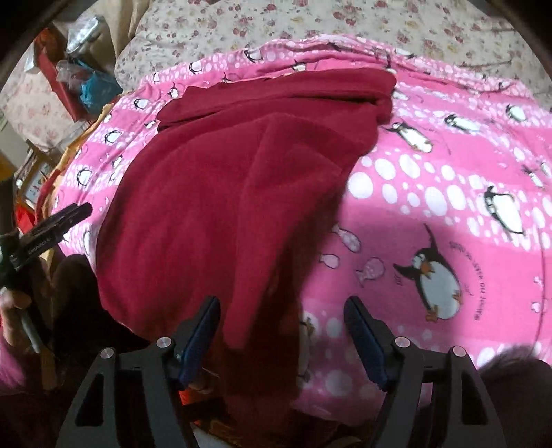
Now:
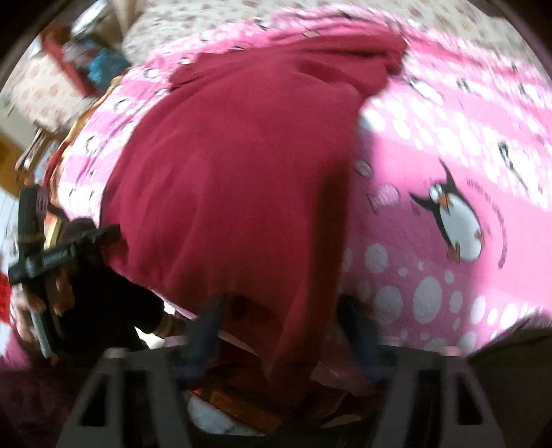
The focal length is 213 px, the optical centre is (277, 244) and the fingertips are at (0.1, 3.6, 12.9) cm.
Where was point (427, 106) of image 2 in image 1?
[415, 161]
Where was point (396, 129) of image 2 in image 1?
[384, 194]
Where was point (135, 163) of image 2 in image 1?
[129, 207]
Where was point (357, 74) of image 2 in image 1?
[347, 132]
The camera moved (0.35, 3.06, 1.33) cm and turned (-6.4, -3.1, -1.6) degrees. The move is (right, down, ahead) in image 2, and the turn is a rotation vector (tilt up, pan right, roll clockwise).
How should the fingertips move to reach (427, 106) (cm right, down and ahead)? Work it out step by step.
Same point in image 1: (415, 161)
Lens distortion: too large to triangulate
Depth ≈ 11.3 cm
Right of the camera ≈ 12.1 cm
Down from the camera ≈ -11.2 cm
From the fingertips = (right, down, depth) - fingertips = (12.1, -11.2, 11.3) - (0.1, 3.6, 12.9) = (12.0, -14.8, -1.6) cm
If I closed now, would that point be between the fingertips? no
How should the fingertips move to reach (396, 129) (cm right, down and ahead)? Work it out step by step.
Same point in image 1: (384, 194)
Lens distortion: too large to triangulate
Depth ≈ 11.3 cm
Right of the camera ≈ 8.1 cm
Down from the camera ≈ -7.8 cm
From the fingertips = (right, down, depth) - fingertips = (8.1, -7.8, 11.3) - (0.1, 3.6, 12.9) = (8.0, -11.4, -1.6) cm
If I closed now, would that point be between the fingertips? no
